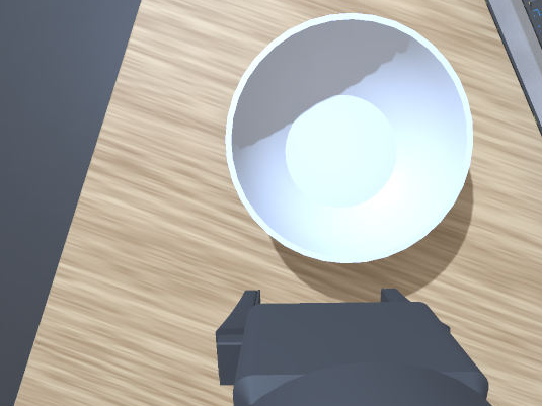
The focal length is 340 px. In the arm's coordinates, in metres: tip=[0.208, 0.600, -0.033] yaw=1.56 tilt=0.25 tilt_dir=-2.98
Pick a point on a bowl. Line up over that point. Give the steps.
Bowl: at (349, 138)
Spot straight below the gripper: (317, 285)
Error right in the image ≈ 0.018 m
Error up in the image ≈ 0.087 m
Image right, in the arm's axes = (cos(yaw), sin(yaw)) = (cos(1.56), sin(1.56)) = (0.011, 1.000)
Image up, in the arm's axes = (-sin(yaw), cos(yaw)) = (-1.000, 0.011)
Move = error right × image right + error up × image up = 0.018 × (0.011, 1.000) + 0.087 × (-1.000, 0.011) = (-0.087, 0.019) m
Goal = tip + move = (0.208, 0.600) + (-0.087, 0.019) = (0.121, 0.619) m
Length of the move = √((-0.087)² + 0.019²) = 0.089 m
Lined up to begin with (within 0.02 m)? 0.089 ≥ 0.02, so no
